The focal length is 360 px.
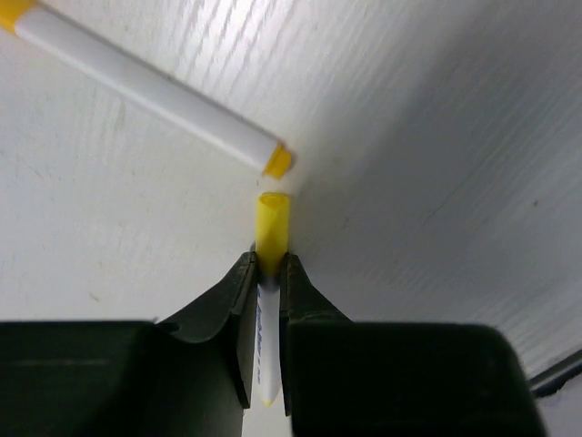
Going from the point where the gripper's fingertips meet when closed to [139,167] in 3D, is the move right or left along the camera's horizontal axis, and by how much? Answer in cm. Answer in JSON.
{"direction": "left", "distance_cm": 5.1}

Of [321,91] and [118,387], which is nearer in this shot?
[118,387]

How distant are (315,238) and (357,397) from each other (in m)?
0.113

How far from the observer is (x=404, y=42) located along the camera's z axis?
0.102 metres

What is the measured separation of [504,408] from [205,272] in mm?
143

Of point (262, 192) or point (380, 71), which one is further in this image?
point (262, 192)

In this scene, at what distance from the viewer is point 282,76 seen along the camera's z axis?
112 millimetres

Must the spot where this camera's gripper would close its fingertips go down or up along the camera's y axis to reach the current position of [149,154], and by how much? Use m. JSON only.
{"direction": "up", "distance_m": 0.042}

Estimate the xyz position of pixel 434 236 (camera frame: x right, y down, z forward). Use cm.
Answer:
(5.6, 0.5, 13.3)

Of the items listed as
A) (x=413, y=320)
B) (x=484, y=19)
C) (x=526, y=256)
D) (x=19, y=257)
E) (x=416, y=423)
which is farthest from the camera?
(x=19, y=257)

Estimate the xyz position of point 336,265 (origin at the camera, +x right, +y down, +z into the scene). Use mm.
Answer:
(22, 18, 148)

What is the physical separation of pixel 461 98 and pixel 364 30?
1.41 inches

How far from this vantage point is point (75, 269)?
17.5 cm

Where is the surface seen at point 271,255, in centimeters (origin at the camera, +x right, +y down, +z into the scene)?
(-0.5, 1.3, 13.8)

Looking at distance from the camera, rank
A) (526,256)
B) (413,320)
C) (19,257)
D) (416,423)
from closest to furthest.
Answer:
(416,423), (526,256), (413,320), (19,257)

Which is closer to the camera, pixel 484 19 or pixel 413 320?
pixel 484 19

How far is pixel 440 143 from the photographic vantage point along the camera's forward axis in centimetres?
11.5

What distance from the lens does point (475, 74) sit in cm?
10.3

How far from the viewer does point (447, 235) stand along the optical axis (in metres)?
0.132

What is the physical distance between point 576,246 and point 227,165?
128 millimetres

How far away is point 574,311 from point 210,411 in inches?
5.92

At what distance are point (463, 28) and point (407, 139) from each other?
0.110 feet

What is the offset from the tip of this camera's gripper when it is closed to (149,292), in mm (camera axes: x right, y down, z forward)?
(-61, 18, 26)

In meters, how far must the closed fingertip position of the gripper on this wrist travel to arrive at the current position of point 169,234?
0.046

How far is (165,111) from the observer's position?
124 mm

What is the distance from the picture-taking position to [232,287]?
10.4 centimetres

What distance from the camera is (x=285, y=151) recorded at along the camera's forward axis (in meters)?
0.122
